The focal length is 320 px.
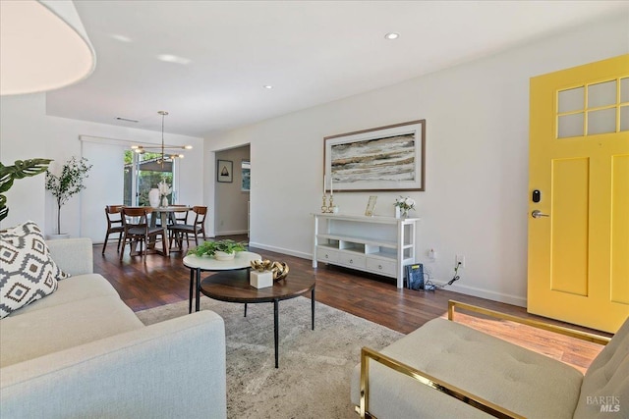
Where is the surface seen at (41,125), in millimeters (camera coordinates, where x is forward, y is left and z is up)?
(3209, 2768, 858)

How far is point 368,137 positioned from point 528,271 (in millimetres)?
2313

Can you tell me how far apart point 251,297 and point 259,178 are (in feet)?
14.3

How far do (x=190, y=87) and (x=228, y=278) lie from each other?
297cm

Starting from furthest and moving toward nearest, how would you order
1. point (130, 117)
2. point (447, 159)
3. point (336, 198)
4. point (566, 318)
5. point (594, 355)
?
point (130, 117) > point (336, 198) > point (447, 159) > point (566, 318) > point (594, 355)

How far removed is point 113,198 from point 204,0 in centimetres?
545

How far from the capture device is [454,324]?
146cm

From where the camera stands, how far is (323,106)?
471cm

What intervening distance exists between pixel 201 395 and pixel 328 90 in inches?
152

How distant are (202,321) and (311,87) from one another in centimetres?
364

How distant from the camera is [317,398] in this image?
1.54 m

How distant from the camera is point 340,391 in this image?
62.8 inches

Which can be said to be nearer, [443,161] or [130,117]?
[443,161]

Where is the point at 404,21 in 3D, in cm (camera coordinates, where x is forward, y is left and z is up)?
(250, -71, 149)

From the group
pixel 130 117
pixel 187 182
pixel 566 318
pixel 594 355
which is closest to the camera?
pixel 594 355

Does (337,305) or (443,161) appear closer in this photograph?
(337,305)

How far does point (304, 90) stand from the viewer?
4.14 meters

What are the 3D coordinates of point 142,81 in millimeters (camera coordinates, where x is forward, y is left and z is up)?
(3854, 2102, 1557)

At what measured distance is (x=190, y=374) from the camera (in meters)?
0.90

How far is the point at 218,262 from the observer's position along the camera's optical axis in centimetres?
224

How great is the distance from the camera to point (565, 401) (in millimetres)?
958

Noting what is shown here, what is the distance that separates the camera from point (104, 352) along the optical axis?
2.54 ft

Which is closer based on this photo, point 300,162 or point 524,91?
point 524,91
